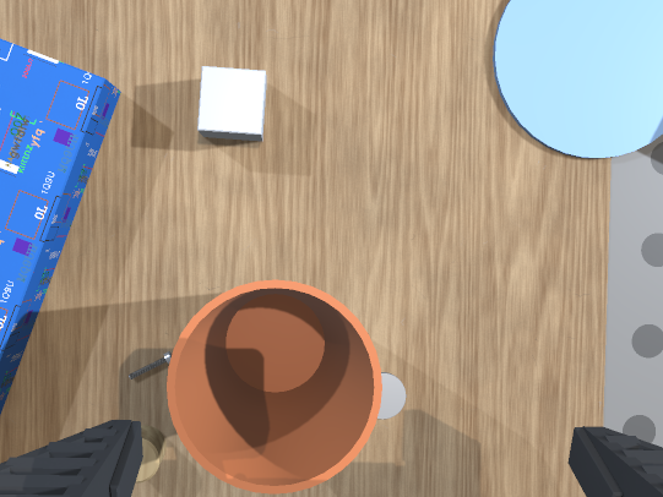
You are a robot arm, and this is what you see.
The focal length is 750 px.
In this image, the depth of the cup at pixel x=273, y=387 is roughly 0.37 m.
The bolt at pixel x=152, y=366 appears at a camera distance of 0.37 m.
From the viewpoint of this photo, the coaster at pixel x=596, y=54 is 0.38 m away.
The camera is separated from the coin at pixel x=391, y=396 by 0.38 m.
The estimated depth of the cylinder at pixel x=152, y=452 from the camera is 0.35 m.
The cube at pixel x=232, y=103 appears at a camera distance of 0.34 m.
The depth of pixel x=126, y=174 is 0.37 m.
